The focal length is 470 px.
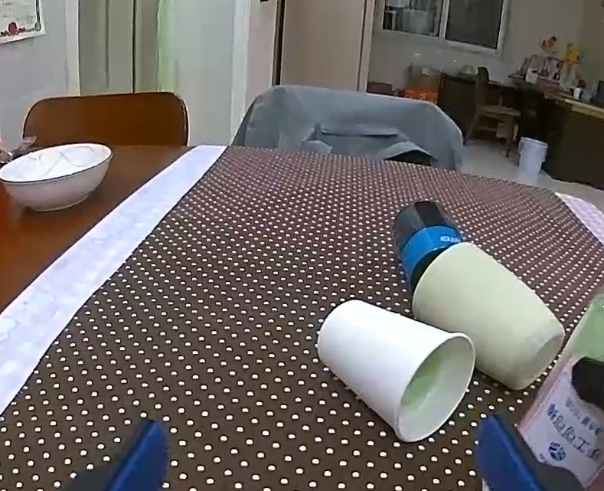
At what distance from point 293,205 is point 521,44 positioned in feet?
16.729

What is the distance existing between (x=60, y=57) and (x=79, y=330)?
1341mm

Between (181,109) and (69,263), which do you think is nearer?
(69,263)

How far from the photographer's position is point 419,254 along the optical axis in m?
0.399

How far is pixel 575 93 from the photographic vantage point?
369.7 cm

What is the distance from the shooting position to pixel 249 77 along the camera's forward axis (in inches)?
97.43

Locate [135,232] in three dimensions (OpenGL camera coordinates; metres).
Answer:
(-0.189, 0.018, -0.516)

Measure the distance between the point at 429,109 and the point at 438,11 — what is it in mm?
4309

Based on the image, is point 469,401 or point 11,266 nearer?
point 469,401

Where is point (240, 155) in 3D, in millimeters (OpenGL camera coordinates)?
(-106, 157, -803)

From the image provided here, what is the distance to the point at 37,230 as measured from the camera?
1.695 ft

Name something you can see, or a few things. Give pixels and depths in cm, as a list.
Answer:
- white paper cup (394, 369): 25.6 cm

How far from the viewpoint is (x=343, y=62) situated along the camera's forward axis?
3709mm

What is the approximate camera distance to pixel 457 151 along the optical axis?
3.386 feet

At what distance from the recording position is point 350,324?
0.300 m

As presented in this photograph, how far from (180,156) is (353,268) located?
0.453m

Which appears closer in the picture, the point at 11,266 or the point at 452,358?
the point at 452,358

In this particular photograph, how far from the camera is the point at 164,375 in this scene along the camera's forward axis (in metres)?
0.315
